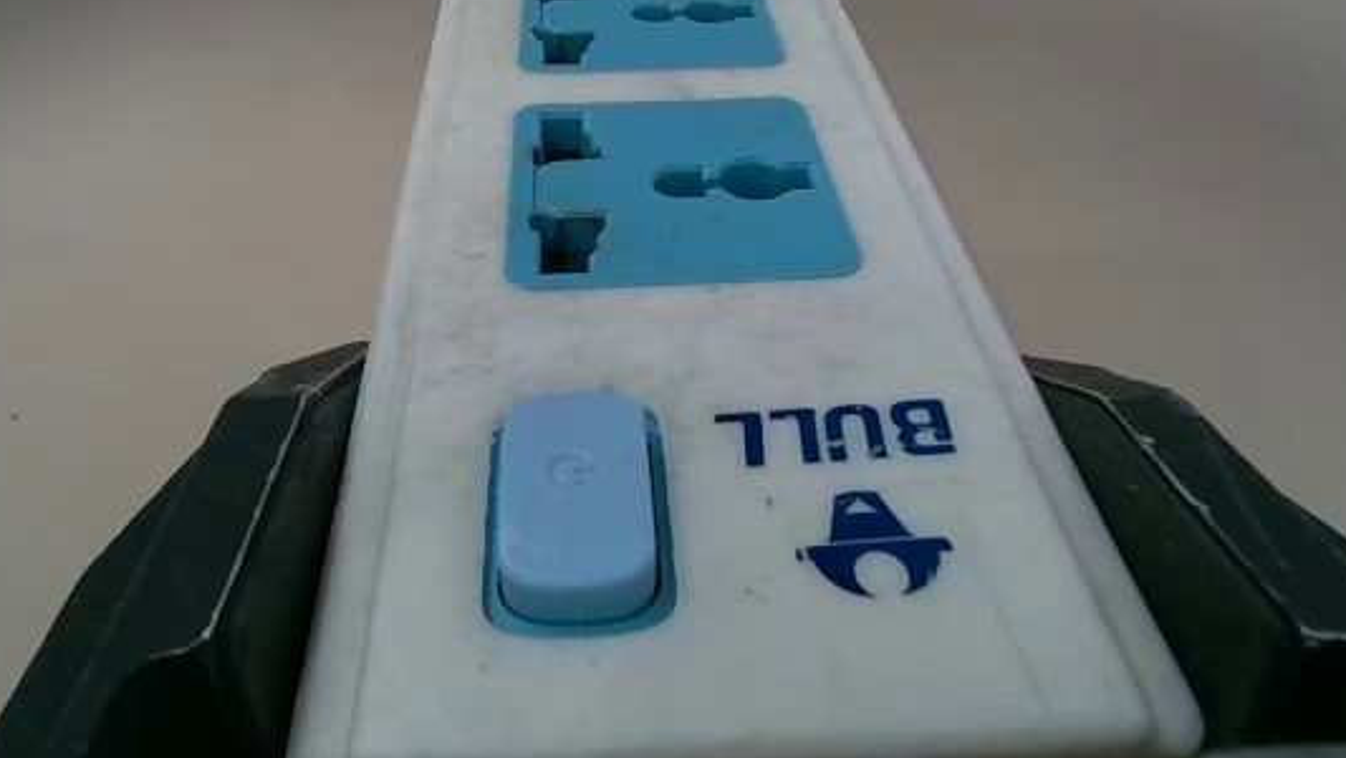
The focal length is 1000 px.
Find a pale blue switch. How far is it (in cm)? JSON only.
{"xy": [577, 529], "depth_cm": 6.5}
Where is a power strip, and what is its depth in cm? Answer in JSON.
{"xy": [695, 365], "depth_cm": 8.0}
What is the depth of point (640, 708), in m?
0.060
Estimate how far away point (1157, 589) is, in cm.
6.7
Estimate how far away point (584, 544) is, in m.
0.065
